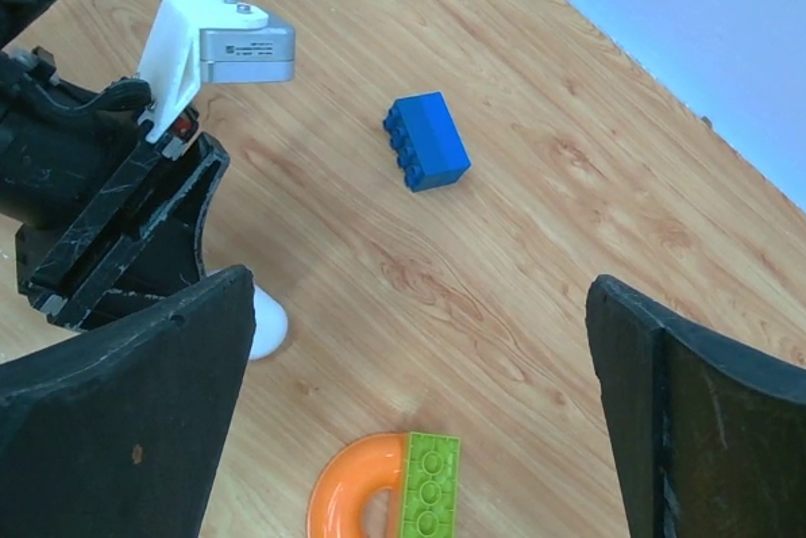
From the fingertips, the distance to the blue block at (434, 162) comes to eleven inches.
